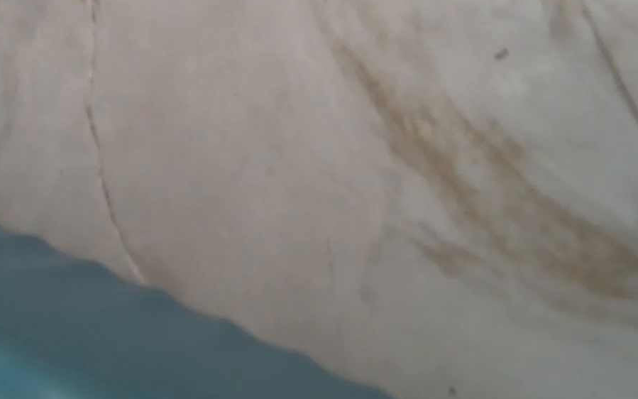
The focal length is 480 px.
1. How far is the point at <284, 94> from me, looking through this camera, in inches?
4.0in.
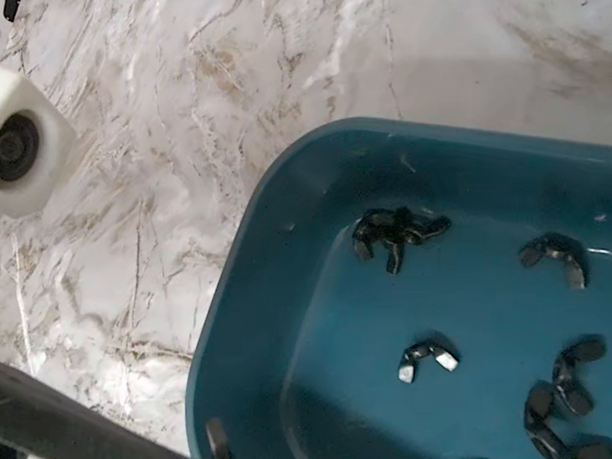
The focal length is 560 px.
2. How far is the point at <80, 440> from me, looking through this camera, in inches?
4.0in.
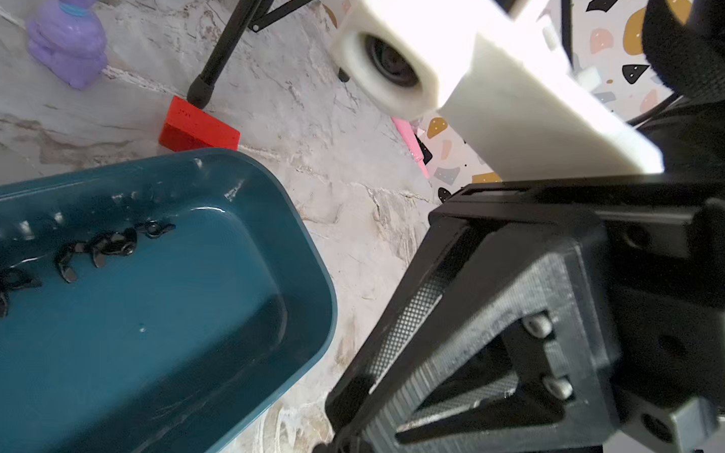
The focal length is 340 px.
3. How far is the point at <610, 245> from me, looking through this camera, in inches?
3.4in.
